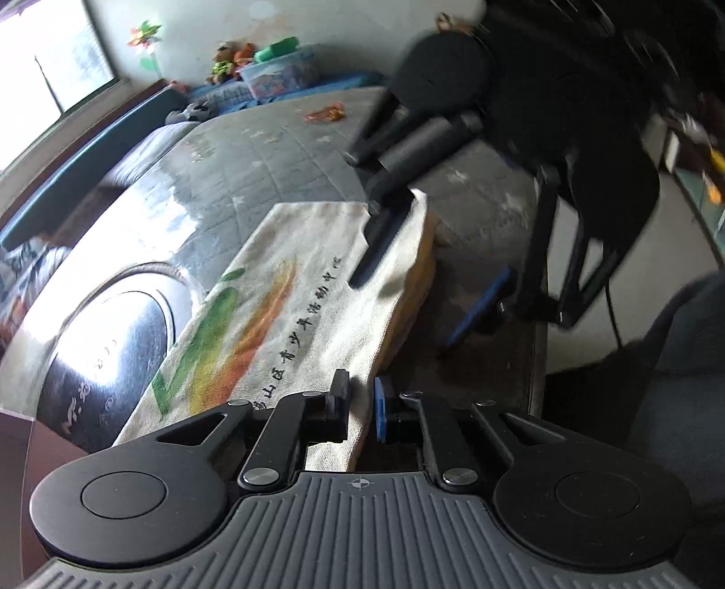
Query: What distance separates the table at (281, 149) from the camera (inches)? Reply in plain English.
Result: It's roughly 15.8 inches from the lens.
Query: Give me the direct distance from the table at (281, 149) to the shopping bag at (281, 308). In inches, please. Reply in plain English.
Result: approx 10.9 inches
Query: the shopping bag at (281, 308) further from lens than the surface at (427, 117)
Return a boolean.
Result: True
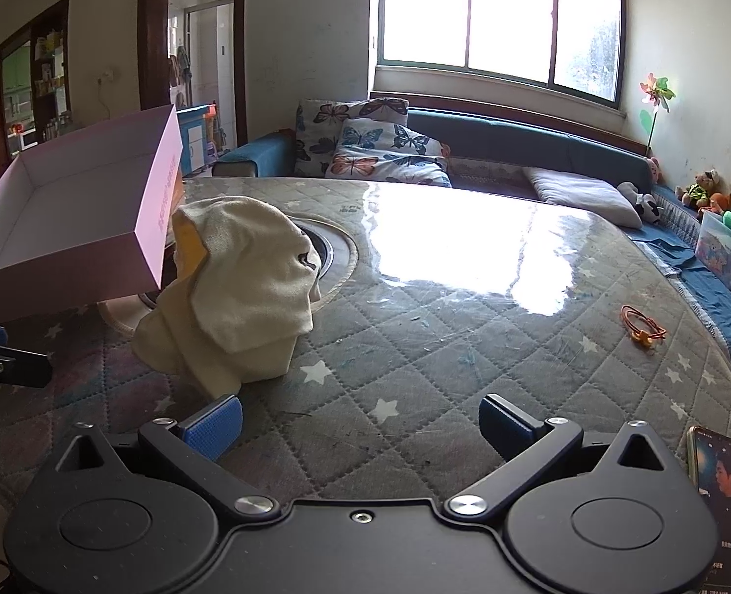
Query: What distance separates the surface at (504, 127) from the camera (inches)? Reply in plain English.
Result: It's roughly 73.7 inches from the lens.
Query: Give me the direct distance from the surface at (280, 13) to the surface at (76, 206). In inches, please. Reply in plain English.
Result: approx 82.0 inches
Query: the surface at (557, 169) further from lens than the surface at (547, 60)
Return a boolean.
Result: False
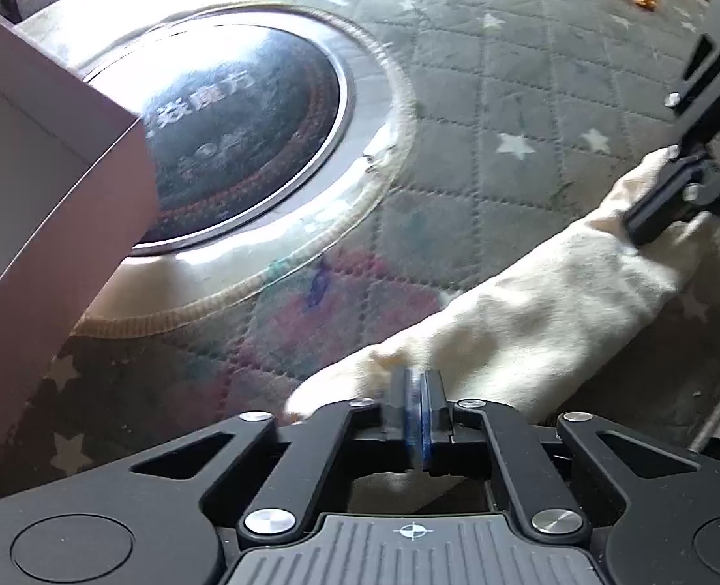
Query: What distance separates the surface at (621, 6) from the camera (inches)? Reply in plain English.
Result: It's roughly 15.2 inches from the lens.
Query: Give me the direct distance from the surface at (573, 463) to the surface at (621, 6). In inches, please. Reply in plain English.
Result: approx 19.6 inches
Query: the surface at (171, 469) further from lens than the surface at (43, 188)
Return a boolean.
Result: False
